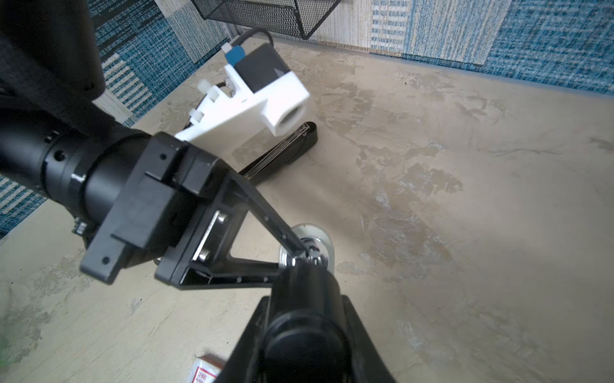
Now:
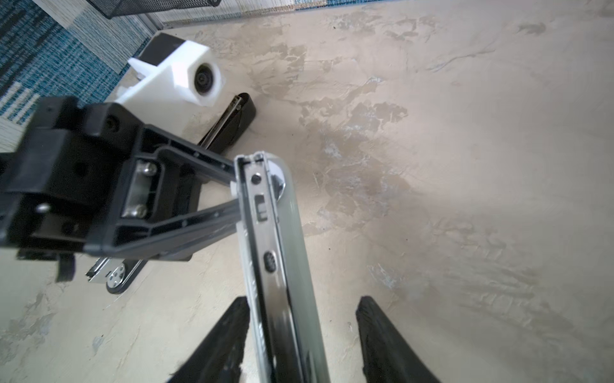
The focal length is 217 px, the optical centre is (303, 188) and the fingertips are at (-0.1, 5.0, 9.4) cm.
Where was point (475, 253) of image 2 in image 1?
[505, 345]
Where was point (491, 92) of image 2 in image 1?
[550, 193]
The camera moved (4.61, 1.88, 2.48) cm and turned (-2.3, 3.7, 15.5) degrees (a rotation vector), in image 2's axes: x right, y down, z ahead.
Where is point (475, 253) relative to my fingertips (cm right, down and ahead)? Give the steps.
Match in image 1: (505, 345)
Lens distortion: small
Without the rotation = (505, 345) rotated by (2.3, -3.7, -15.5) degrees = (506, 271)
Shift in x = 506 - 475 = 31 px
Pixels from centre = 506 - 303 = 203 px
Depth = (focal length * move right - pixels from centre * move ahead) / shift = (217 * 4.61 - 203 * 2.48) / 31 = (1000.37 - 503.44) / 31 = 496.93 / 31 = 16.0 cm
Right of the camera: about 12.8 cm
Down from the camera: about 4.5 cm
Offset = (right, down, depth) - fingertips = (12.8, 4.5, 16.0) - (-0.1, 5.0, 9.4) = (12.9, -0.5, 6.6) cm
Would the fingertips close on that exact spot? no
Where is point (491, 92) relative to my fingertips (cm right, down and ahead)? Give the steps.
Match in image 1: (550, 193)
Lens distortion: small, but non-square pixels can throw off triangulation
Depth: about 21.4 cm
Right of the camera: about 18.7 cm
Down from the camera: about -9.0 cm
Offset = (right, down, depth) - fingertips = (18.7, -9.0, 21.4) - (-0.1, 5.0, 9.4) = (18.8, -14.0, 12.0) cm
Would the fingertips close on that exact spot? no
